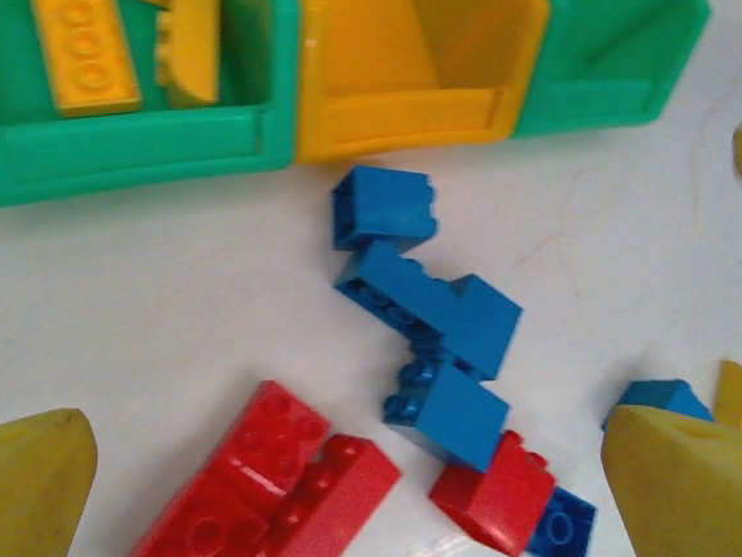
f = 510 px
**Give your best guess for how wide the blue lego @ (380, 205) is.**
46 mm.

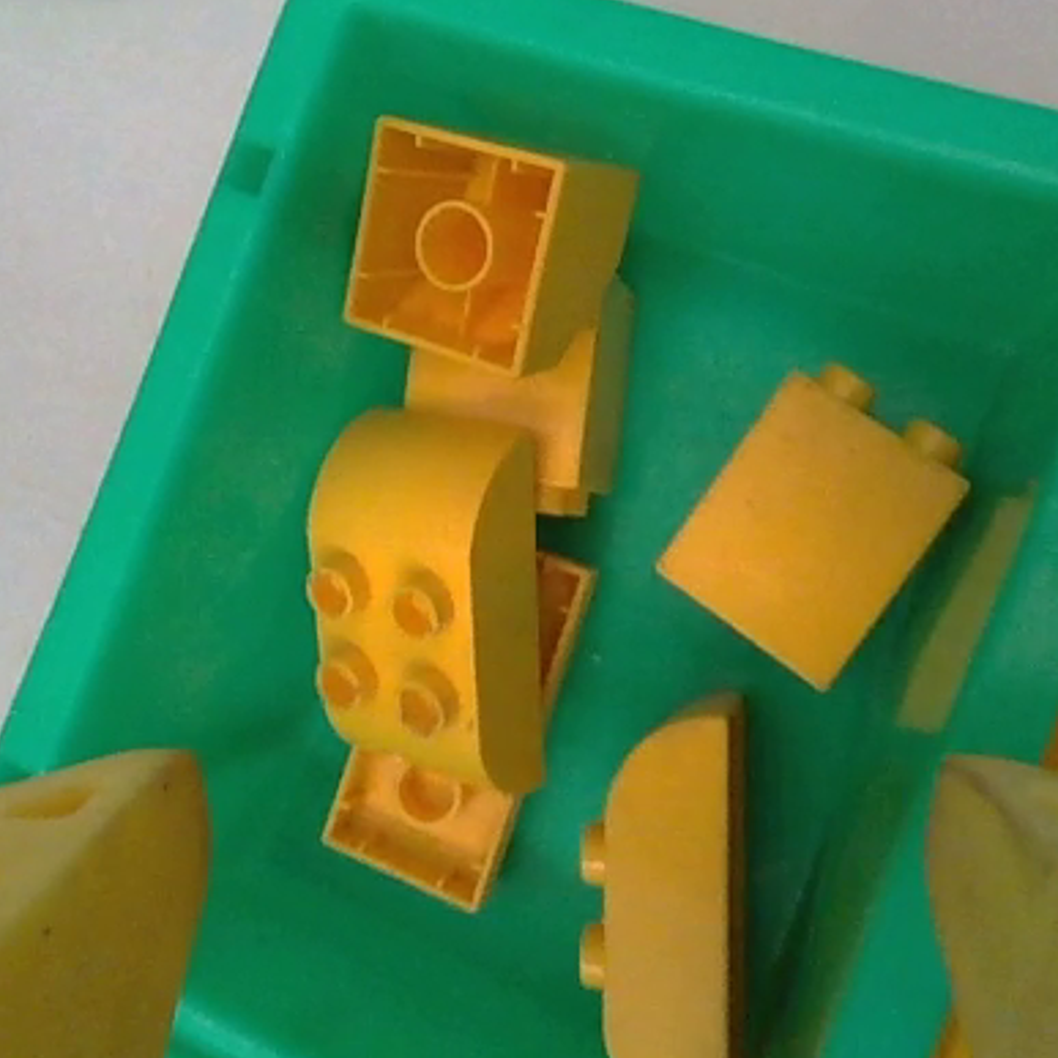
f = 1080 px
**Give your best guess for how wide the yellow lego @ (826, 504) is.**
31 mm.

